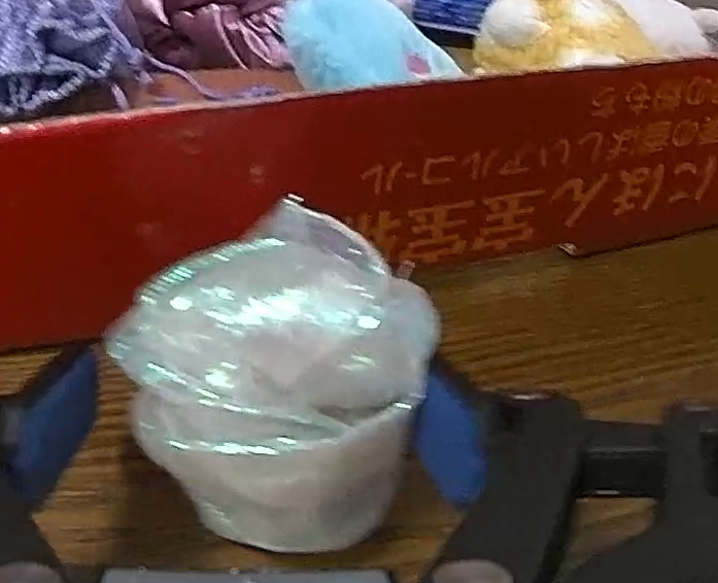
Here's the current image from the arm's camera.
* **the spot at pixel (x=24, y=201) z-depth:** 6.3 inches
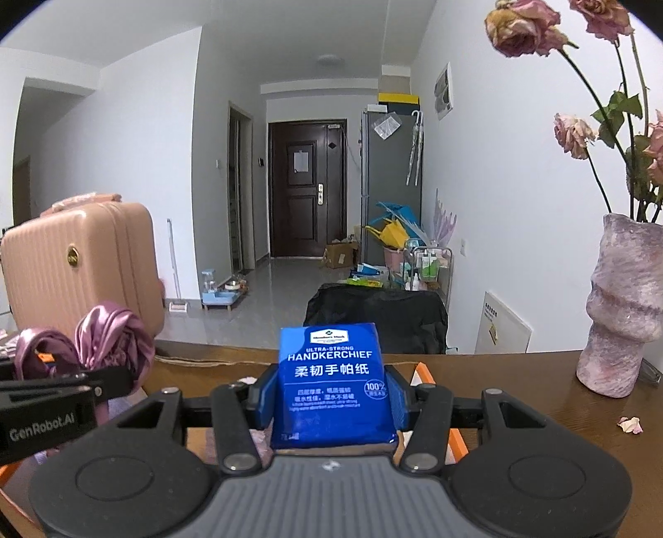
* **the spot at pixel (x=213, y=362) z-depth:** 11.4 inches
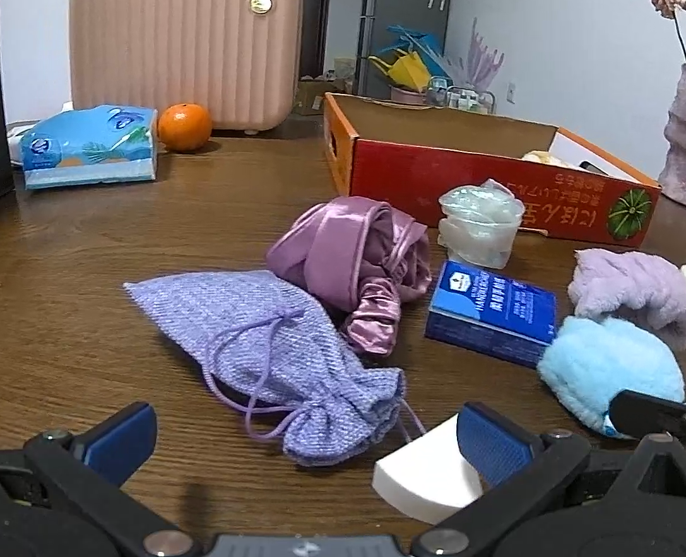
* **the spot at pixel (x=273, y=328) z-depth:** 7.4 inches
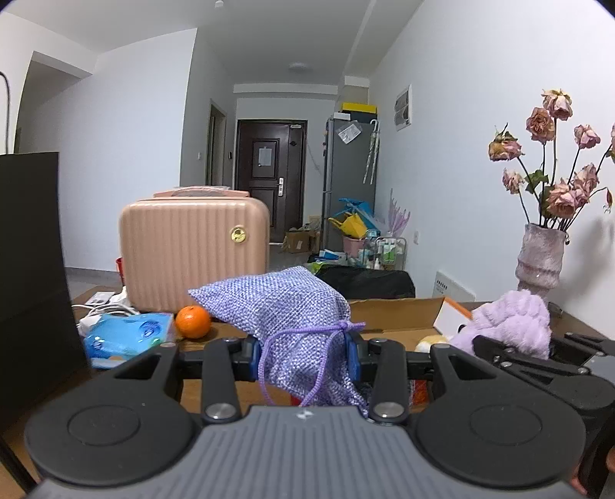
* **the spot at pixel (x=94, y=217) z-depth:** 98.3 inches
